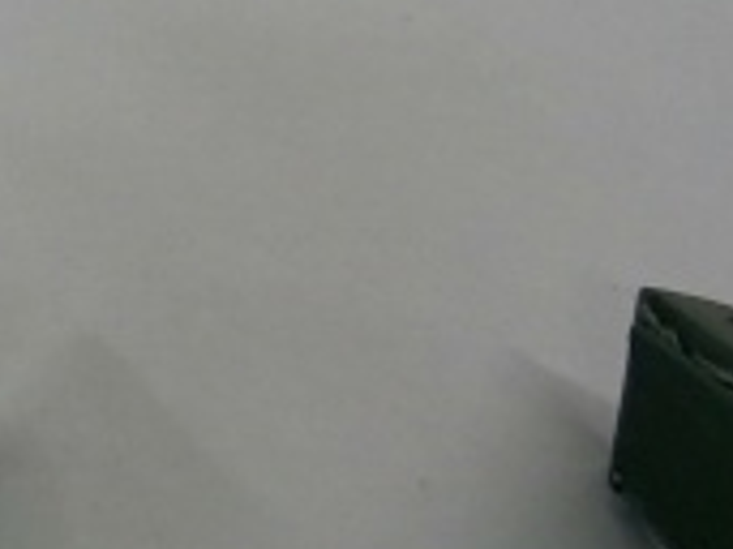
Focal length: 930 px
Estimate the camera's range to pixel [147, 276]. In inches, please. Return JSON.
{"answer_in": 5.1}
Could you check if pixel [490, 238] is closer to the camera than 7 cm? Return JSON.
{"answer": false}
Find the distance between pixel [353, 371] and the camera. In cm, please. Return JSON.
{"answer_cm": 13.0}
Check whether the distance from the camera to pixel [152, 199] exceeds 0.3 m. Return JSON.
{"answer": false}
